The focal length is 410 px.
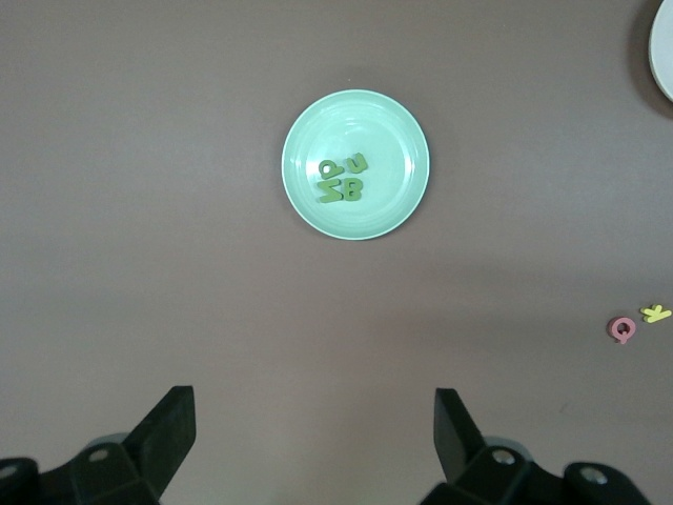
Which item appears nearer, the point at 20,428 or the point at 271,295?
the point at 271,295

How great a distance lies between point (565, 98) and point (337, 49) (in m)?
0.32

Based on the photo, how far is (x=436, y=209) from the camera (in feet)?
1.89

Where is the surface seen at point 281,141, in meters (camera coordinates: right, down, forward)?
(-0.083, -0.163, 0.575)

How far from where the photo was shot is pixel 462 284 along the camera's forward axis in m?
0.59

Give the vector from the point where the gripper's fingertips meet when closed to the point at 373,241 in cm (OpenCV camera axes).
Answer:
(5.9, -8.5, 42.2)

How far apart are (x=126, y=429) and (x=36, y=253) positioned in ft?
1.01

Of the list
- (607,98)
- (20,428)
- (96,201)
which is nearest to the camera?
(607,98)

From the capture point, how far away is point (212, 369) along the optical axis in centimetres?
62.2

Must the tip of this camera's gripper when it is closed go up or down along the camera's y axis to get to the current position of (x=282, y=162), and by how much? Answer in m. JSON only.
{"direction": "up", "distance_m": 0.190}

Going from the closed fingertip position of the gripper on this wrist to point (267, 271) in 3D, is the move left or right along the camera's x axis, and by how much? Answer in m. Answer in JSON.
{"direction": "left", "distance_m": 0.096}

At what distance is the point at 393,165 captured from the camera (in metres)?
0.57

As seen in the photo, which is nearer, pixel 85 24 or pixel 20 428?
pixel 85 24

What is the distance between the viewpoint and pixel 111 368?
63.0 cm

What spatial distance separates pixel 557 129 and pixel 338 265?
357 mm

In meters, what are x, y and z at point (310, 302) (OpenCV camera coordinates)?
(-0.043, 0.067, 0.602)

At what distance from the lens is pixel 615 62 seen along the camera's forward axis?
0.54m

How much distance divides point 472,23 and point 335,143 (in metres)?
0.24

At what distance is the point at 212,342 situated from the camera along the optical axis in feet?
2.02

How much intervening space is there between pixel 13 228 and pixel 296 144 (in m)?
0.45

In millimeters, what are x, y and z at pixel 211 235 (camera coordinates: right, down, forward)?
(-187, -32, 596)

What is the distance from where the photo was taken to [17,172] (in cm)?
59.8

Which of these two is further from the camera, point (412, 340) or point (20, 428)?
point (20, 428)

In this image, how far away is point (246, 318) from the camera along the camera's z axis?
0.61m

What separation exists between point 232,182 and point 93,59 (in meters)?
0.26

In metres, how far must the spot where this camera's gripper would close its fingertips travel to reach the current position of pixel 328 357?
0.46

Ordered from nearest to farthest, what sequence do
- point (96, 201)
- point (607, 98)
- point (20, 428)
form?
1. point (607, 98)
2. point (96, 201)
3. point (20, 428)
